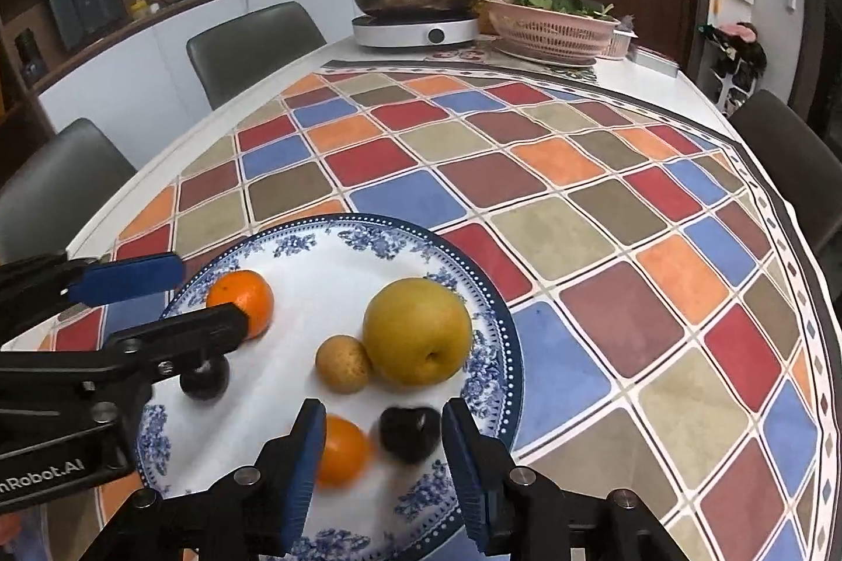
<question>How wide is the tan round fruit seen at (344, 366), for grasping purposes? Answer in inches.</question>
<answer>roughly 1.0 inches</answer>
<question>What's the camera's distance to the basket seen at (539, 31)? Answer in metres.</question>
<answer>roughly 0.385 metres</answer>
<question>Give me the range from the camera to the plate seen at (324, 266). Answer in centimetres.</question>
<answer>roughly 22.2 centimetres</answer>
